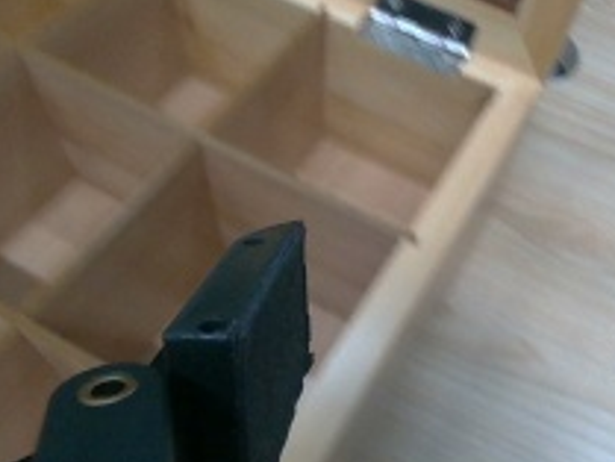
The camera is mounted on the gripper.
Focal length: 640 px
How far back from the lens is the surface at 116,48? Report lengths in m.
0.251 meters

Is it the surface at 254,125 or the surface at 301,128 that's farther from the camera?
the surface at 301,128

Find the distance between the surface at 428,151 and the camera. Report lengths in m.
0.246 meters

